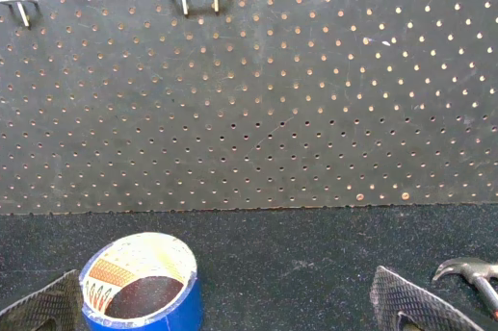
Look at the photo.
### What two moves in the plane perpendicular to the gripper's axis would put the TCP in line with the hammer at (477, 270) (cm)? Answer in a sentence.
The alignment correction needed for the hammer at (477, 270) in the gripper's frame is 20.8 cm to the right and 12.1 cm down.

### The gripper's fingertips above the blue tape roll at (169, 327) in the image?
Yes.

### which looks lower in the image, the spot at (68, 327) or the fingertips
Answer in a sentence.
In the image, the spot at (68, 327) appears lower than the fingertips.

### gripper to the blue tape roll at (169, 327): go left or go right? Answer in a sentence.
Aligning the TCP with the blue tape roll at (169, 327) requires a shift to the left.

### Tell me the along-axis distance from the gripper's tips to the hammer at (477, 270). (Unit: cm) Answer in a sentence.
The forward offset of the hammer at (477, 270) from the gripper's fingertips along the approach axis is 12.5 cm.

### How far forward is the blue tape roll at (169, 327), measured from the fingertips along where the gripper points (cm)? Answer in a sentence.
Only counting the approach direction, the blue tape roll at (169, 327) is forward of the fingertip plane by 6.7 cm.

